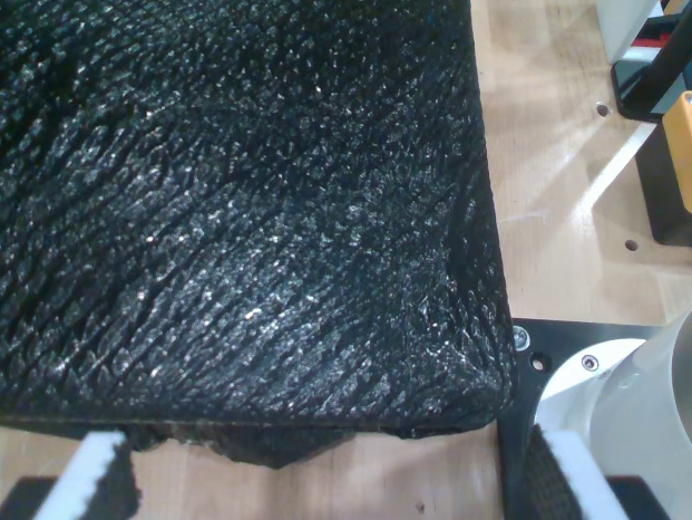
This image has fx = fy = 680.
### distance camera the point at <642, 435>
26.2 centimeters

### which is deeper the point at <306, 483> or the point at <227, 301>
The point at <306, 483>

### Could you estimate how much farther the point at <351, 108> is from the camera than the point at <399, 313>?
5.8 centimeters

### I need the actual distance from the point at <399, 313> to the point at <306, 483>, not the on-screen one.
11.5 centimeters

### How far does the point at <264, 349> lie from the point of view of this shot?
24.9 centimeters

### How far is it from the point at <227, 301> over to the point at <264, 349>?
2.4 centimeters

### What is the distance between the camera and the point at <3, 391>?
23.5 centimeters

